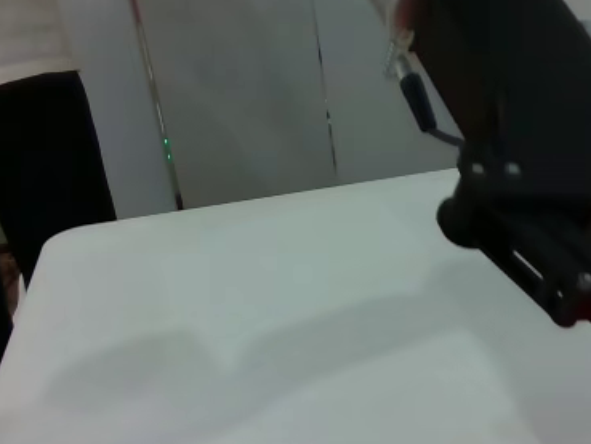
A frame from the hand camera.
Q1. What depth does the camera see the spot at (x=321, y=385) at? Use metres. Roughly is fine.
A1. It's roughly 0.51 m from the lens.

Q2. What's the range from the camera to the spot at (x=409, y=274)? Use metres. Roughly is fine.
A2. Its depth is about 0.62 m.

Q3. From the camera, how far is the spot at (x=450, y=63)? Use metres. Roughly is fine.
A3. Roughly 0.33 m.

